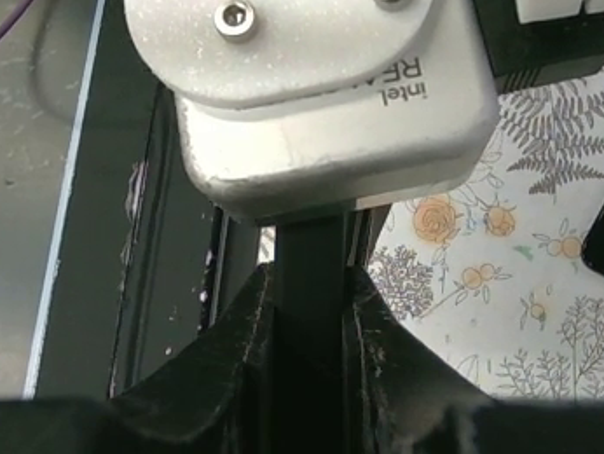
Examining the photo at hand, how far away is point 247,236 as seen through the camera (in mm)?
466

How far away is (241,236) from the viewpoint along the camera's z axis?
0.47 meters

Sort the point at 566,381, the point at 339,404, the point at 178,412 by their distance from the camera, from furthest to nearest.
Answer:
1. the point at 566,381
2. the point at 339,404
3. the point at 178,412

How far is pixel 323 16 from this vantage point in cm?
10.2

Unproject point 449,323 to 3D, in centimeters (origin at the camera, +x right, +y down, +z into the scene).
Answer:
(8.9, 5.8, 41.4)

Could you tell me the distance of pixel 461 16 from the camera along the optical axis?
104mm

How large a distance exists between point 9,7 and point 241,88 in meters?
0.55

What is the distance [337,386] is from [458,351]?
310 millimetres

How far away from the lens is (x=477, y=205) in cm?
42.3

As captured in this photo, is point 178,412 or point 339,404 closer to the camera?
point 178,412

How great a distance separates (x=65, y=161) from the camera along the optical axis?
0.52 m

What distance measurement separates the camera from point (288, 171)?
107mm

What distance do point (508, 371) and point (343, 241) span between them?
0.31 meters

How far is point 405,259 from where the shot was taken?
1.409 feet

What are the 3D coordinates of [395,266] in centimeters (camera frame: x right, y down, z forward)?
(5.9, 2.4, 43.0)

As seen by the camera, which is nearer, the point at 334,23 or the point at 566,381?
the point at 334,23

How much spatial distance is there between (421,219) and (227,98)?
33.8cm

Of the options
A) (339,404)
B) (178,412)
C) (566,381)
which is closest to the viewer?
(178,412)

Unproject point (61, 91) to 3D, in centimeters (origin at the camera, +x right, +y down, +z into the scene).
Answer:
(-18.7, -10.6, 53.2)

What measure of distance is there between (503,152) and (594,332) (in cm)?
12.0

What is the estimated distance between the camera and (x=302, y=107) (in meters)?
0.11

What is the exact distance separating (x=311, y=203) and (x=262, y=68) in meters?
0.02

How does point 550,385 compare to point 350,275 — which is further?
point 550,385
